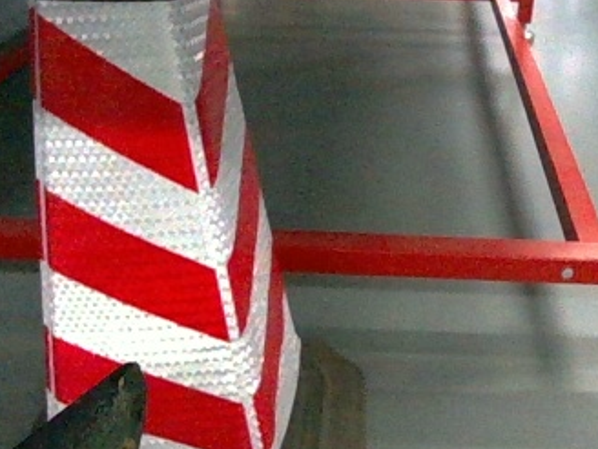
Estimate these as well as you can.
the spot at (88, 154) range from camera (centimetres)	53
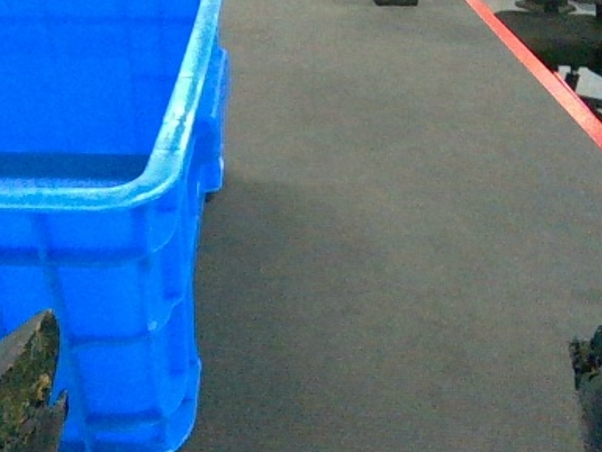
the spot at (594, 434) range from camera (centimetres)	10
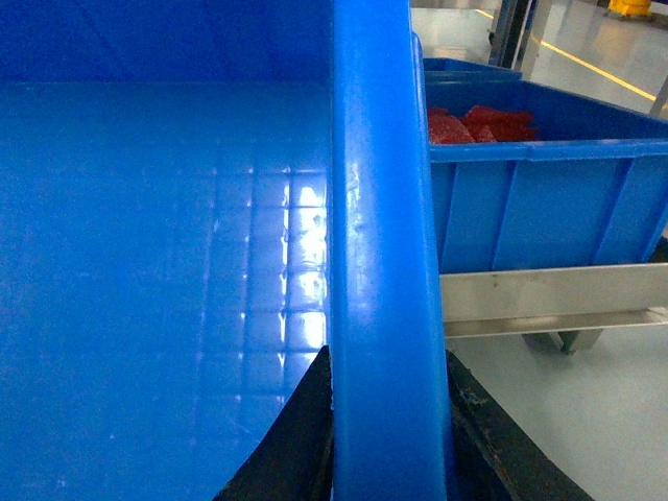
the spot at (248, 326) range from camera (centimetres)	23
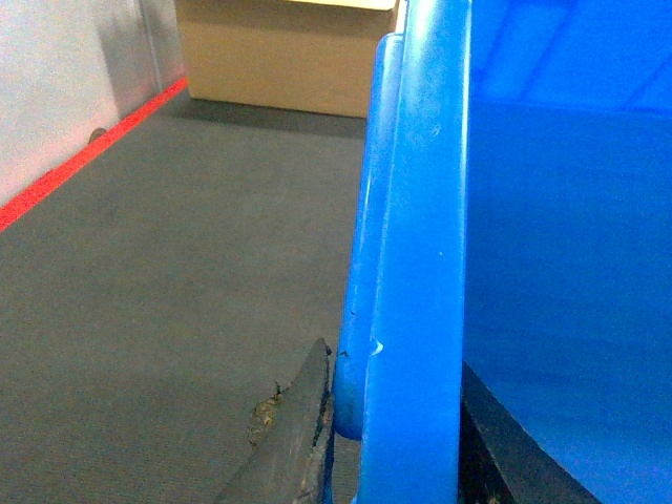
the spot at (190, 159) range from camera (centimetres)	79
